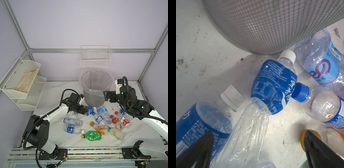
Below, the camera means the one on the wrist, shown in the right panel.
EE-frame delta to the blue-labelled bottle at (273,85) ... right: 2 centimeters, up: 3 centimeters and forward: 5 centimeters
